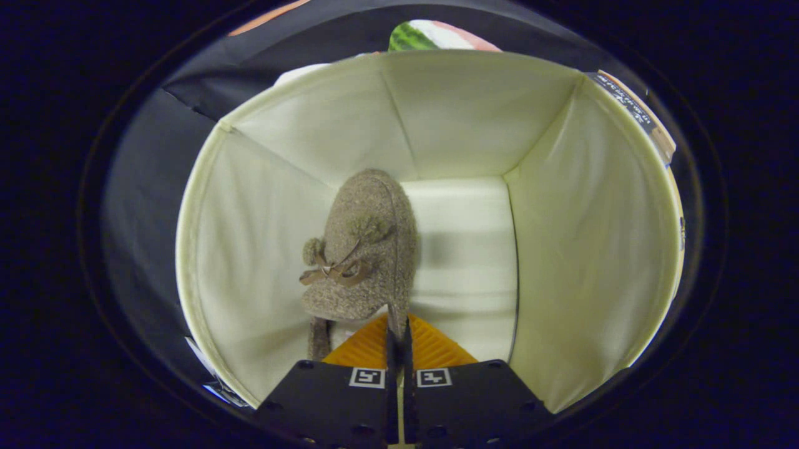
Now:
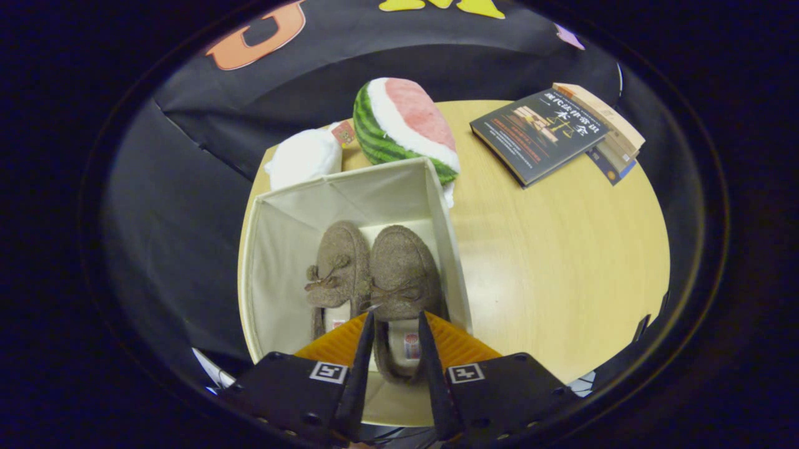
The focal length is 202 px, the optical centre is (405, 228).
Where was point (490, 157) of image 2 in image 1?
hidden
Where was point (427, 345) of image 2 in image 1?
on the gripper
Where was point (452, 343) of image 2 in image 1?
on the gripper
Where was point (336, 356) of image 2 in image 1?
on the gripper
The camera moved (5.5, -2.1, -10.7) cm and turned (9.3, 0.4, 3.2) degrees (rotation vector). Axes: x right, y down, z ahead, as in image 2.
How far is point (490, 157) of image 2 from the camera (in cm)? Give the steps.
Match in image 1: hidden, so can't triangulate
Depth ≈ 33.7 cm
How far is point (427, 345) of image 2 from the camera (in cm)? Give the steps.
Match in image 1: it moves with the camera, so can't triangulate
Depth ≈ 9.3 cm
